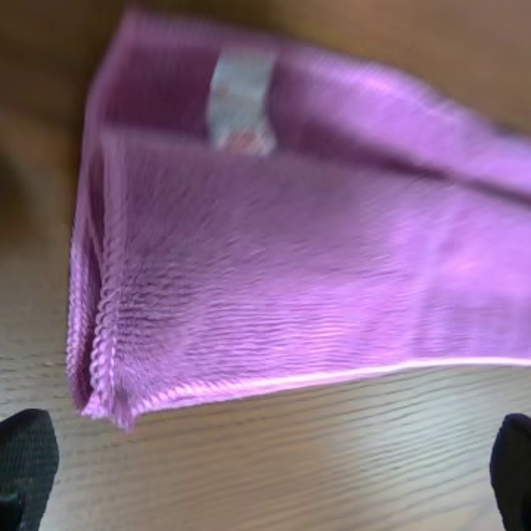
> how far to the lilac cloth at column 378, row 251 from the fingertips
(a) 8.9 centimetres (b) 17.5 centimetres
(a) 8.9 centimetres
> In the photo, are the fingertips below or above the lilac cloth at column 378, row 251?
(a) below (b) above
(a) below
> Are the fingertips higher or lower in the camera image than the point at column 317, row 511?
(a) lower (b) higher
(b) higher
